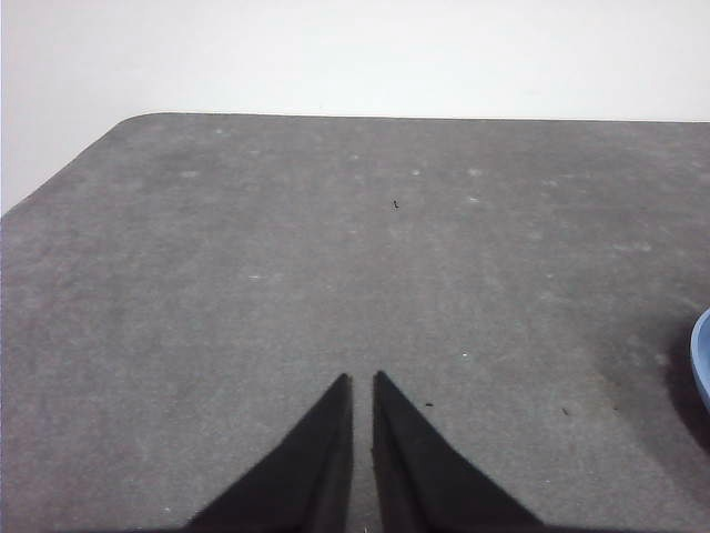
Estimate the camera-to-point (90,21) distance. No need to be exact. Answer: 629mm
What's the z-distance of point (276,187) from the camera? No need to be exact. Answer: 501mm
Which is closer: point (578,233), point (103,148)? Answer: Point (578,233)
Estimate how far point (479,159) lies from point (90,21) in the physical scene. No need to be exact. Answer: 510mm
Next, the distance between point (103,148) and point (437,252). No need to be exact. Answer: 414mm
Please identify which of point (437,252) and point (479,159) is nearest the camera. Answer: Point (437,252)
